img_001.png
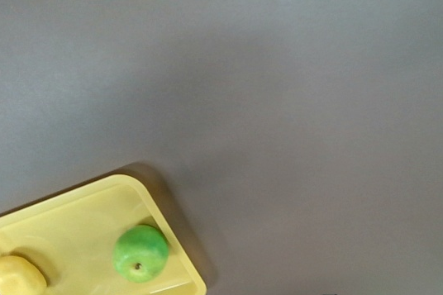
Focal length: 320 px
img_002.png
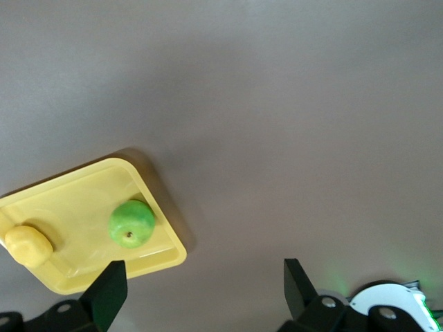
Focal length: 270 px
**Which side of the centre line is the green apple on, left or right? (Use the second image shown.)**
left

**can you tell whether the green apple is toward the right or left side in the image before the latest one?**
left

